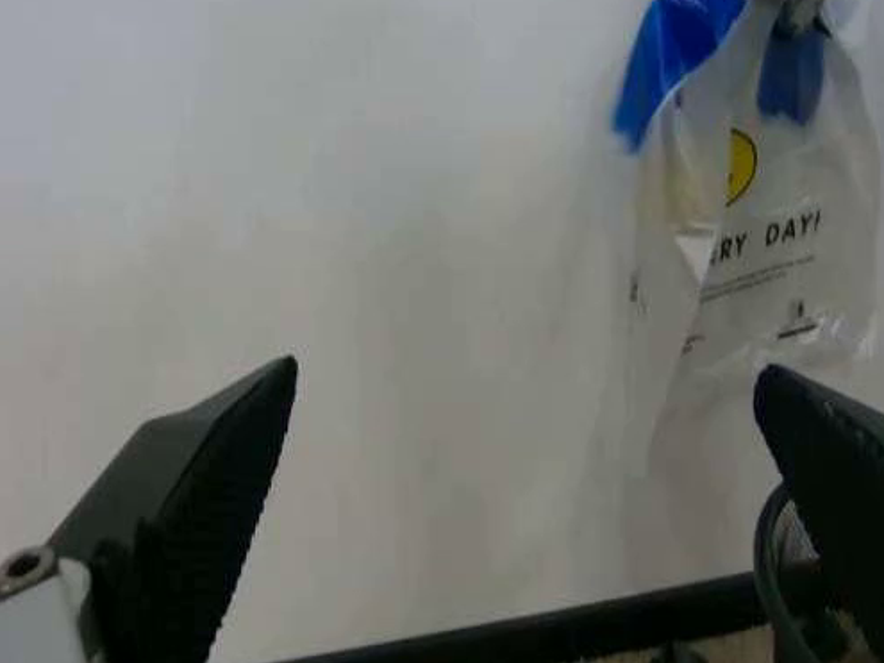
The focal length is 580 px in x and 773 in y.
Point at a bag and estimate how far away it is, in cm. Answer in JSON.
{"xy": [756, 229], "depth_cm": 51.6}
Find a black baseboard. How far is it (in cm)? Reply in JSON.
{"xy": [717, 606], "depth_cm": 61.3}
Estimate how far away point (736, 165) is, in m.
0.499
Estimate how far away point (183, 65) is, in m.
0.455
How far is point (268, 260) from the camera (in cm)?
50.0
